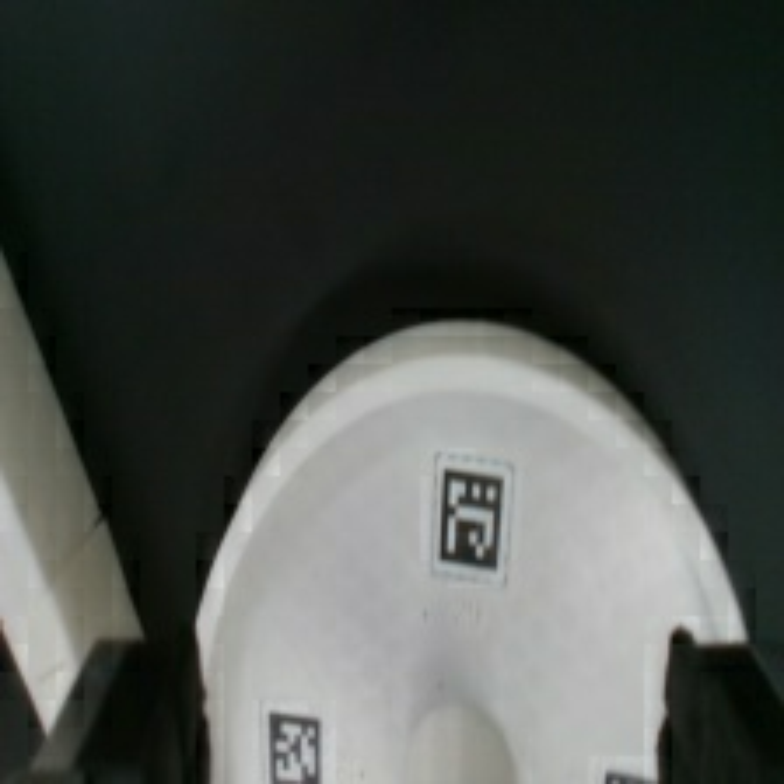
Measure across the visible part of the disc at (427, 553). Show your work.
True size ≈ 15.4 cm
Edges: (218, 553), (715, 553)
Size in the image = 715 - 218 = 497 px
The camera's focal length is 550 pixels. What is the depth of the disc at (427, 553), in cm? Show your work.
Depth = focal length * true size / size in the image = 550 * 15.4 / 497 = 17.0 cm
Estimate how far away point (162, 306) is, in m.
0.19
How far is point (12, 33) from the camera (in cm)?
17.5
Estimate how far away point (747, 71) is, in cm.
15.4
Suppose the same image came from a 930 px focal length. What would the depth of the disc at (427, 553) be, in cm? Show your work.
Depth = focal length * true size / size in the image = 930 * 15.4 / 497 = 28.8 cm
